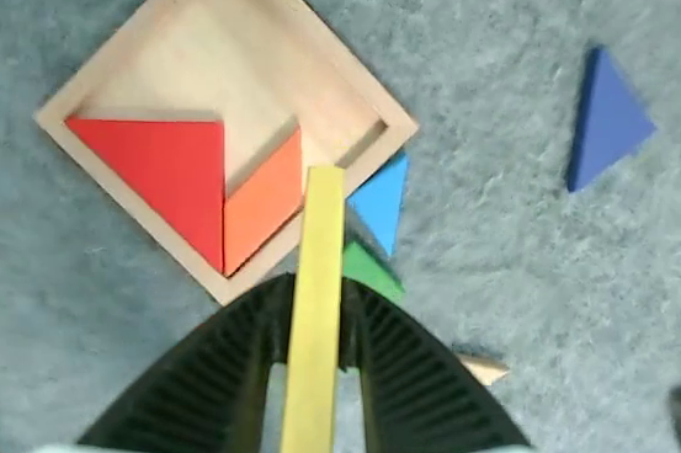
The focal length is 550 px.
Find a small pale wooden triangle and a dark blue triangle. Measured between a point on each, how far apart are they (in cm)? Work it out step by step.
Small pale wooden triangle: at (490, 372), depth: about 26.5 cm
Dark blue triangle: at (613, 126), depth: about 25.5 cm
Gap across the image: about 12.8 cm
Depth gap = 26.5 - 25.5 = 1.0 cm
Straight-line distance = sqrt(gap across the image^2 + depth gap^2) = sqrt(12.8^2 + 1.0^2) = 12.8 cm
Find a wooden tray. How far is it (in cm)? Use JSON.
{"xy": [225, 46], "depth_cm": 24.7}
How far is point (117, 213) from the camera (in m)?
0.255
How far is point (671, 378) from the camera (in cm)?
27.9
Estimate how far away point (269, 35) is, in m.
0.247
